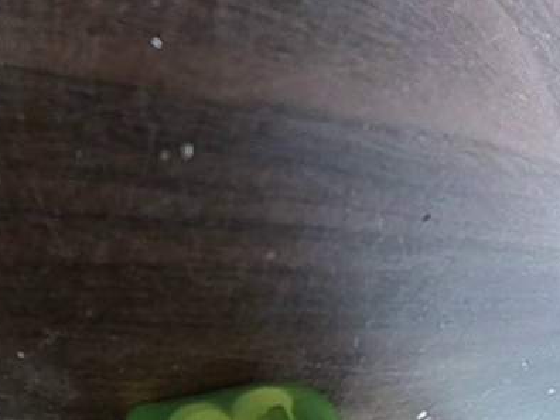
Q: Depth to point (409,391), please.
A: 117 mm
Q: Point (366,159) — depth?
A: 73 mm
Q: Depth estimate for point (112,290), please.
A: 65 mm
Q: How distant is point (409,391) from point (166,163)?
A: 93 mm
Q: Are the camera and point (166,163) separated by more than 100 mm? Write 1 for yes and 0 for no.
A: 0
Q: Does point (487,382) or point (177,417) sit farther from the camera?
A: Point (487,382)
Q: Does the gap between the lens and point (335,167) exceed 100 mm? Write 1 for yes and 0 for no.
A: 0
Q: Roughly how far is point (366,159) from point (335,167) in the actual scene?
A: 6 mm
